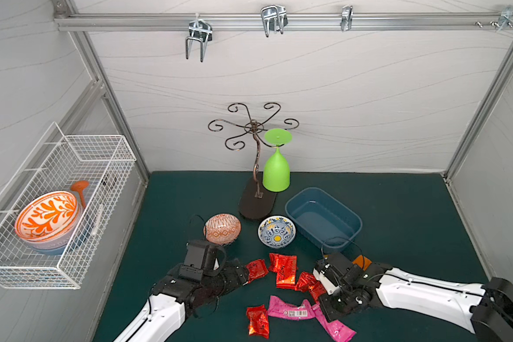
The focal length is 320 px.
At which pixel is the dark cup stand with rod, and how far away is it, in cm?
(256, 203), 113.8 cm
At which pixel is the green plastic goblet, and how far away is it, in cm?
(275, 175), 92.6 cm
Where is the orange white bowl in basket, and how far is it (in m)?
(44, 223), 0.650 m
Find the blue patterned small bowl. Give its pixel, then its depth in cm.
(274, 230), 106.6 cm
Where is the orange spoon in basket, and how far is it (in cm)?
(80, 185), 76.3 cm
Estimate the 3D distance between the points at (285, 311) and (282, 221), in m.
0.302
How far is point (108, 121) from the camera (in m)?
1.031
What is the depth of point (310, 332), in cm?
85.6
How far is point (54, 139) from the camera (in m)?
0.766
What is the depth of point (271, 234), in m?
1.054
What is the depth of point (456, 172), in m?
1.238
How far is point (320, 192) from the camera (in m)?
1.106
